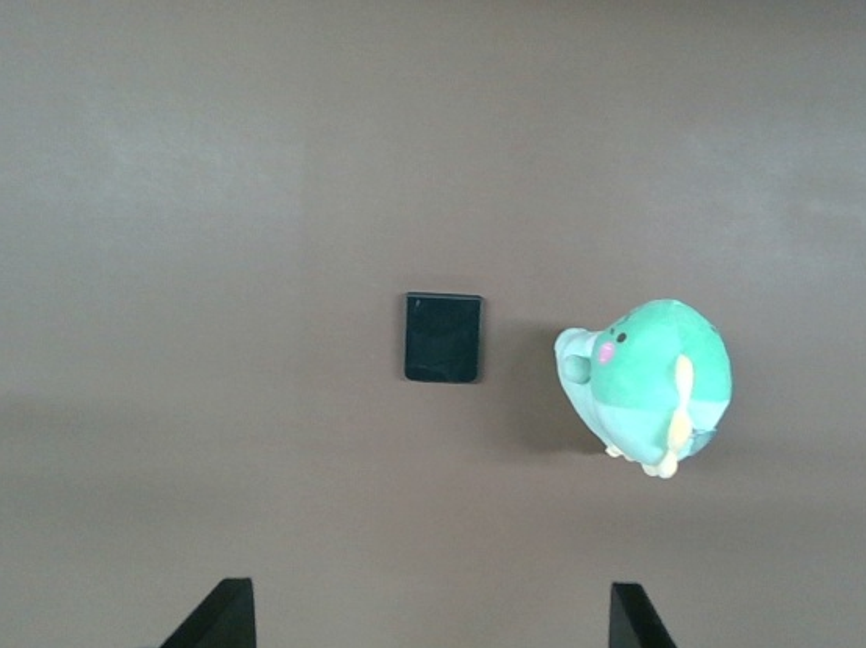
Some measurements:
To grasp the plush at <646, 381>, the jaws have to slide right.
Per the wrist feed, pointing the jaws at the black phone at <444, 320> needs a move up.
In this camera frame, the fingers aim at the plush at <646, 381> once they move up.
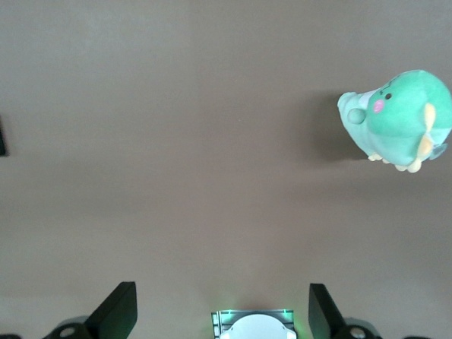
To grasp the plush at <400, 121>, the jaws have to slide right.
Per the wrist feed, pointing the jaws at the plush at <400, 121> needs a move up.
